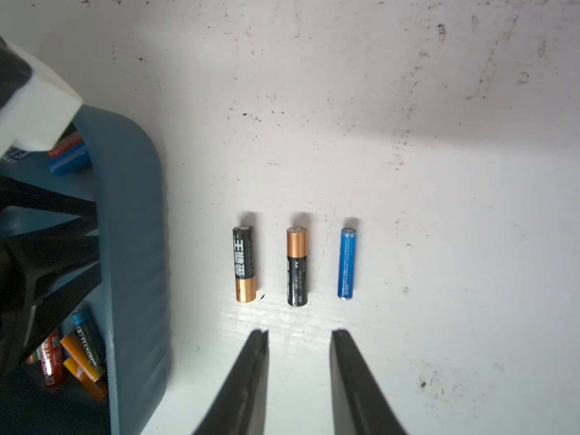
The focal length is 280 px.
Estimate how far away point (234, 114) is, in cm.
19.1
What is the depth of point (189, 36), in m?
0.190
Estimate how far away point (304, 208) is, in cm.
19.0
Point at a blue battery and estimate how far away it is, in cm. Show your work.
Location: (348, 233)
Edge pixels: (344, 299), (349, 228)
Apparent span = sqrt((349 - 344)^2 + (299 - 228)^2) = 71 px
Actual span: about 4.5 cm
Depth = focal length * actual span / apparent span = 280 * 4.5 / 71 = 17.7 cm
